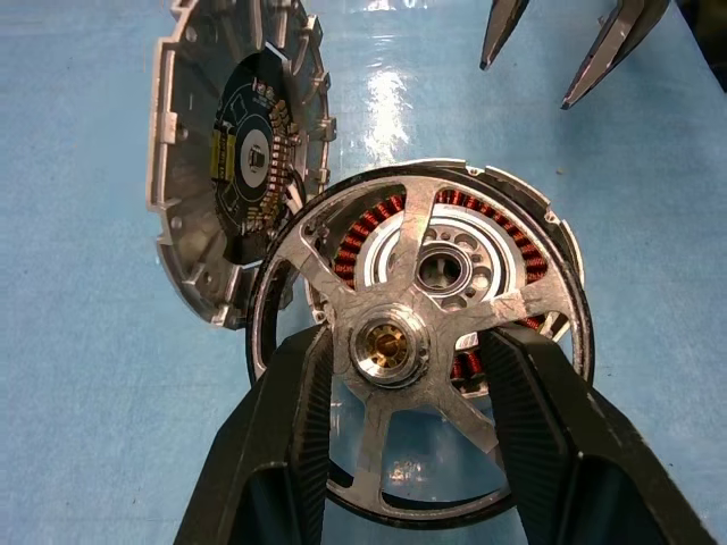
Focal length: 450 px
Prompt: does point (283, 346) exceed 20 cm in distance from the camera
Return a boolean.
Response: false

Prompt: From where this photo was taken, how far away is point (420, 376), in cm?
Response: Close to 9.9 cm.

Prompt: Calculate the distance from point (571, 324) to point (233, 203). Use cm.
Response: I get 8.7 cm.

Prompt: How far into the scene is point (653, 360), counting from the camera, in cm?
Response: About 16.7 cm.

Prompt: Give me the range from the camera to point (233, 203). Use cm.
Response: Roughly 11.6 cm from the viewpoint.

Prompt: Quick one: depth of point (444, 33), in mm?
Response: It's about 263 mm away.

